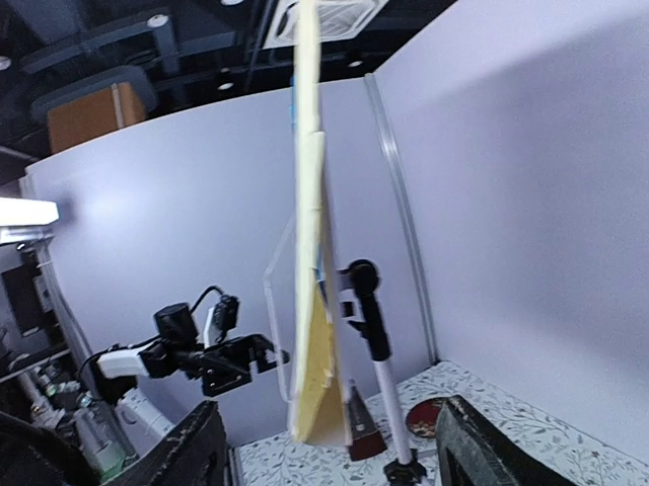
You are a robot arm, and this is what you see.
Please tell me the depth of the spot at pixel [245, 81] as seen from the camera. Give it in meters. Roughly is fine. Tell me briefly.
The spot at pixel [245, 81] sits about 3.3 m away.
Please tell me the depth of the spot at pixel [222, 37] as seen from the camera. Give it in meters. Roughly is fine. Tell me briefly.
The spot at pixel [222, 37] sits about 2.5 m away.
Please tell me the depth of the spot at pixel [98, 85] as seen from the camera. Give it in meters. Roughly is fine. Tell me briefly.
The spot at pixel [98, 85] sits about 2.3 m away.
Please tell me the depth of the spot at pixel [333, 181] as seen from the camera. Give it in meters. Roughly is fine. Tell me briefly.
The spot at pixel [333, 181] sits about 1.0 m away.
Please tell me the depth of the spot at pixel [162, 169] as seen from the camera. Give it in meters. Roughly is fine. Tell me briefly.
The spot at pixel [162, 169] sits about 0.8 m away.
Please tell me the depth of the spot at pixel [48, 104] as seen from the camera. Give it in meters. Roughly is fine. Tell me briefly.
The spot at pixel [48, 104] sits about 2.1 m away.
The spot at pixel [245, 81] to the spot at pixel [222, 37], how far? Give it in meters. Roughly is fine. Tell me briefly.
That's roughly 0.7 m.
Between the spot at pixel [319, 402] and the spot at pixel [48, 104], how far is it? Give it in meters. Roughly is fine. Tell me briefly.
3.3 m
